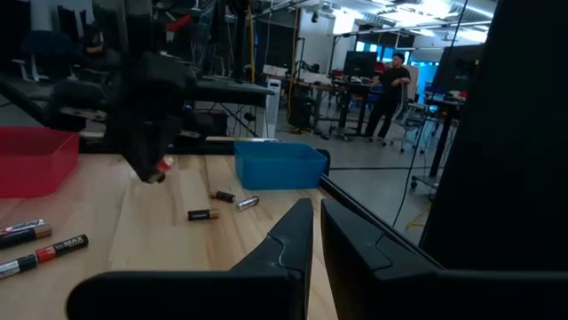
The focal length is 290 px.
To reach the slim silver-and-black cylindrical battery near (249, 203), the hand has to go left.
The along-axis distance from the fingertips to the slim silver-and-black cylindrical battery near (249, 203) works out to 357 millimeters.
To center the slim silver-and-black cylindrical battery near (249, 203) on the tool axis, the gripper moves 77 millimeters to the left and 191 millimeters down.
